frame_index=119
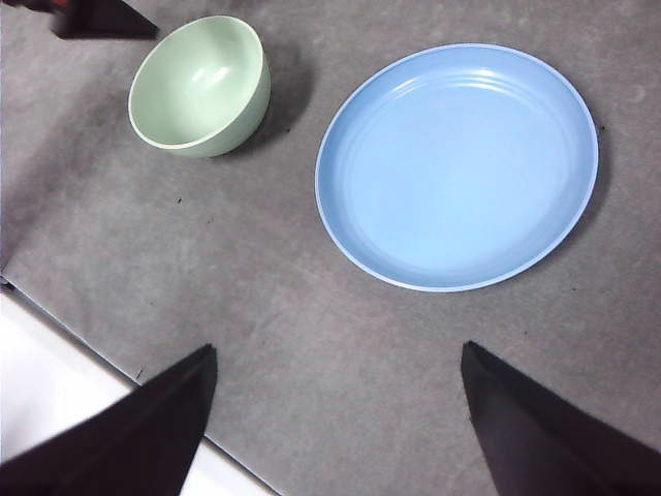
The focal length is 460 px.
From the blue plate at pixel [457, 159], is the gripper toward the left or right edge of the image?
left
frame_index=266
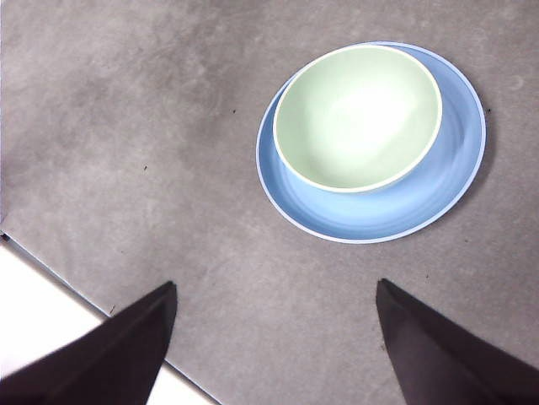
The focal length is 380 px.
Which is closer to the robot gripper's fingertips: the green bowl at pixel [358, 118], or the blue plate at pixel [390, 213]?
the blue plate
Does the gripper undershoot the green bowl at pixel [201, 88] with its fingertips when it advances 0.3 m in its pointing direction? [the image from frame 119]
yes
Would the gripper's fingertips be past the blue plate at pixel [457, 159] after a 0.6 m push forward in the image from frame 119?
yes
